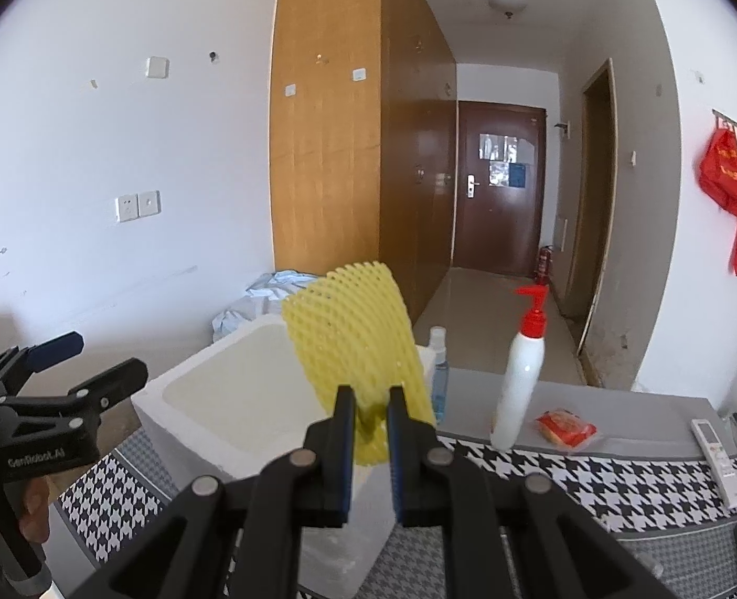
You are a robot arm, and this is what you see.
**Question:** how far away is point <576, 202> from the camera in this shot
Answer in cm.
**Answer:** about 226.1cm

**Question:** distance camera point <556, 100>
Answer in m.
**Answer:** about 2.646m

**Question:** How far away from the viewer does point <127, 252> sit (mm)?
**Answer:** about 853mm

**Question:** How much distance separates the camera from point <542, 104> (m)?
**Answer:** about 2.731m

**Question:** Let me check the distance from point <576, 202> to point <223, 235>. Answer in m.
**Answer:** about 2.665m

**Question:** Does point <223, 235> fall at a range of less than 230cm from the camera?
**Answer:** yes

